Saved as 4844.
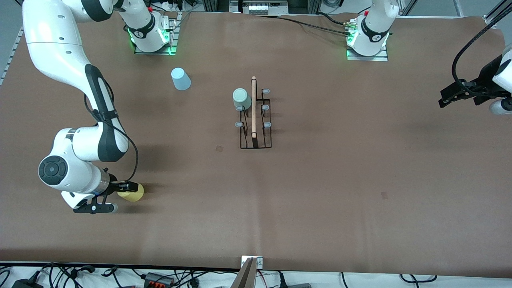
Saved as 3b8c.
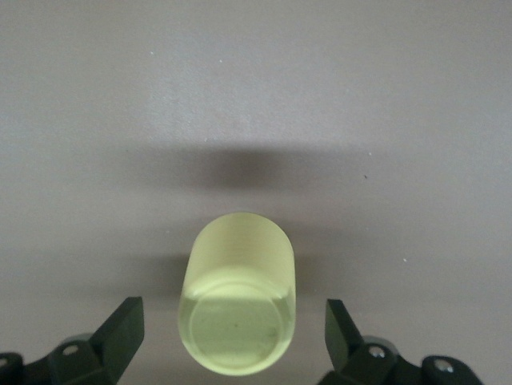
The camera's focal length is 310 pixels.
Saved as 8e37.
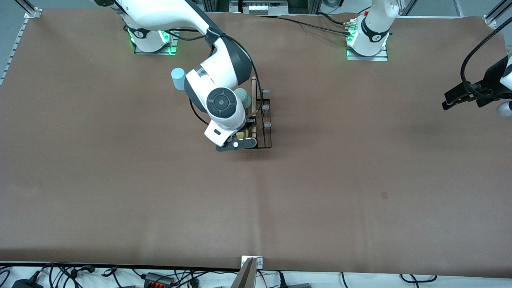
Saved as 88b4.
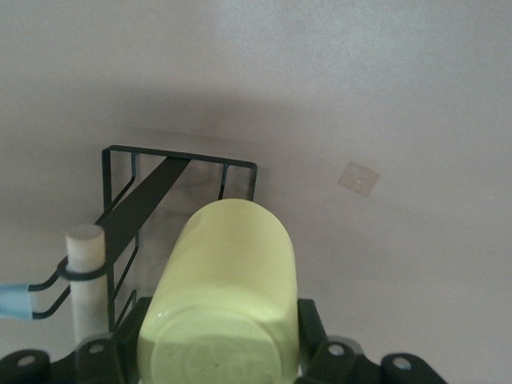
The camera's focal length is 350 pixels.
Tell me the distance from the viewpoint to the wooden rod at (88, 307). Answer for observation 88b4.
The wooden rod at (88, 307) sits about 157 mm away.

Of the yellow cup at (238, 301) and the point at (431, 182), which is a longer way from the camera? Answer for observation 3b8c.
Farther: the point at (431, 182)

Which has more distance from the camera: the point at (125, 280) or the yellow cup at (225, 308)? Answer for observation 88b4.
Looks like the point at (125, 280).

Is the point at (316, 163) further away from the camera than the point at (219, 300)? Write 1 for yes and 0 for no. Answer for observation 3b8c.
1

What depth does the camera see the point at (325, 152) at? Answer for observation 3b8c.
Close to 217 mm.

